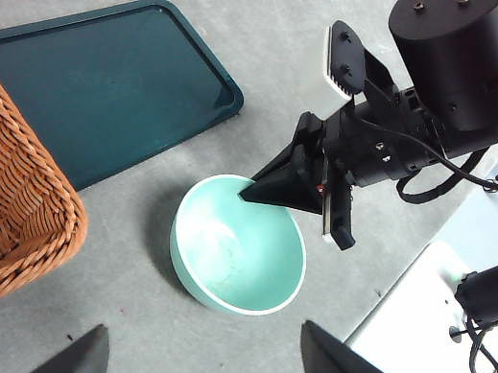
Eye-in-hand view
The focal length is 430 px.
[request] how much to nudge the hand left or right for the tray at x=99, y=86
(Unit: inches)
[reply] left: 4.1
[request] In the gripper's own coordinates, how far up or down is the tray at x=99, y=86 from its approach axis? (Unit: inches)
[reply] up: 2.1
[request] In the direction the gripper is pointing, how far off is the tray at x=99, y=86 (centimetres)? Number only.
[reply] 33.1
